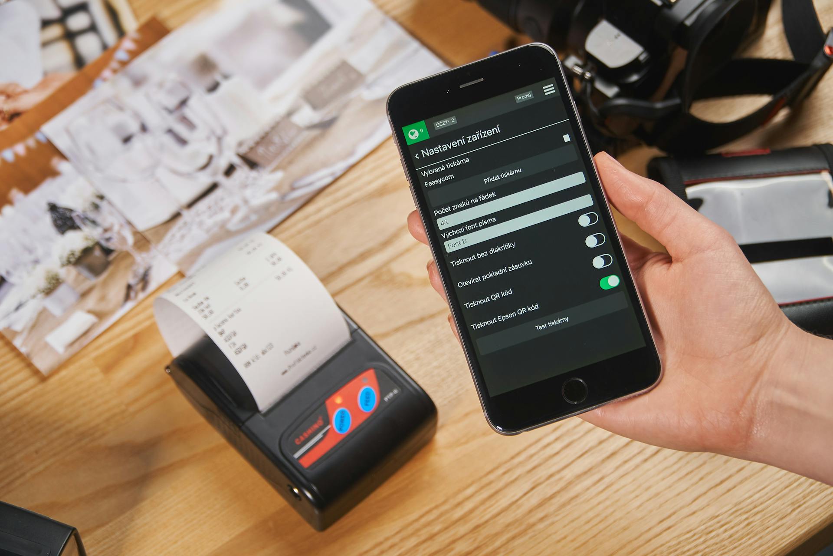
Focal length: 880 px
measured distance the receipt printer located at (316, 422) to the smartphone located at (524, 240) (inches)	5
the printed receipt paper located at (257, 315) depth estimate (inches)	15
depth at the smartphone located at (524, 240) (inches)	15
d(the printed receipt paper located at (257, 315), the spot at (555, 398)) (inches)	5
distance camera to the red control panel located at (339, 417) (inches)	15
sensor-to-spot at (620, 181) distance (inches)	15
the receipt printer located at (316, 422) distance from lens (inches)	15
